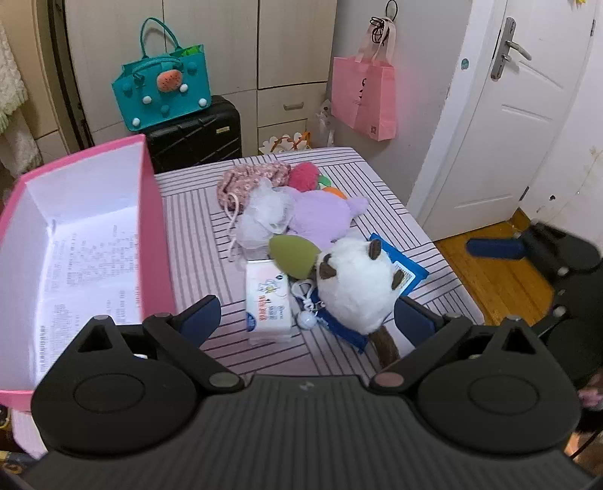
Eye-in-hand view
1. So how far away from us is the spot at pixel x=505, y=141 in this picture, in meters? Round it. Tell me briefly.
Estimated at 0.87 m.
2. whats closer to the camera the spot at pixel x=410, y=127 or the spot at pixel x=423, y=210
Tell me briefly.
Should be the spot at pixel x=410, y=127.
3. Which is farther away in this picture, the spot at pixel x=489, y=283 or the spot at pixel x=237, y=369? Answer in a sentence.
That's the spot at pixel x=489, y=283.
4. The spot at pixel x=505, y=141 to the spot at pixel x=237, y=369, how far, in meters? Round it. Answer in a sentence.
That's roughly 1.19 m.
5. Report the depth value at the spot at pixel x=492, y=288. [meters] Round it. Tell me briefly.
Looks like 1.11 m.
